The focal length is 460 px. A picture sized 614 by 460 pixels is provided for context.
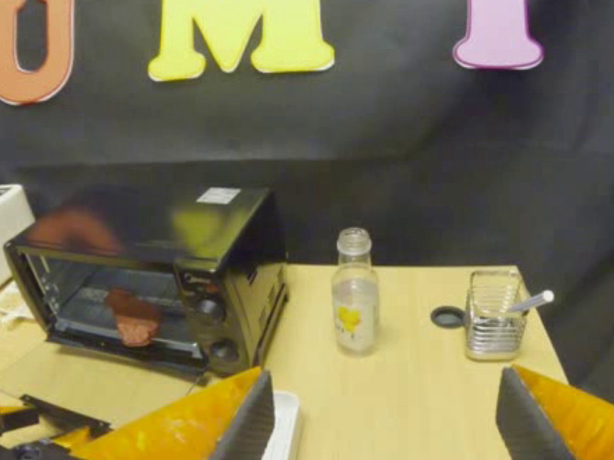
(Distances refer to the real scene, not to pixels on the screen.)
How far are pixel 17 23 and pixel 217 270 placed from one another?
2.849 feet

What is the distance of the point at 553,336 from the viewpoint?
88.5 cm

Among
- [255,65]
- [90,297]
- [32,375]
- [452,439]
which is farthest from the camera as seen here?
[255,65]

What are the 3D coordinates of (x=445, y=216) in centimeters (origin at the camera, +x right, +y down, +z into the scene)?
(25.8, -2.8, 81.7)

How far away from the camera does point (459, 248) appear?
33.04 inches

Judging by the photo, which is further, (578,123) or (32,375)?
(578,123)

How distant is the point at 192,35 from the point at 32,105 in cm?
42.4

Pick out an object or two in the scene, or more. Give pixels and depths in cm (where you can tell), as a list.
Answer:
- open oven (151, 278)
- bottle (355, 292): 52.5 cm

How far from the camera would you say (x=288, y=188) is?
84.3 cm

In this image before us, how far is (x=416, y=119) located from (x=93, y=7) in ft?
2.277

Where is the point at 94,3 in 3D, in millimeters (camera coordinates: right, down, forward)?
(-449, -495, 721)

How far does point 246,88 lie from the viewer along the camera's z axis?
78.0cm

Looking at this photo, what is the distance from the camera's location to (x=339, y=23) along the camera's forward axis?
706 mm

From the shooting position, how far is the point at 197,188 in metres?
0.680

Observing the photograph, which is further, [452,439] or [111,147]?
[111,147]

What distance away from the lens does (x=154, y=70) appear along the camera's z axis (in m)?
0.784

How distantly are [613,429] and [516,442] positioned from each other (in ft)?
0.107

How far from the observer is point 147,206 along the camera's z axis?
0.628 meters
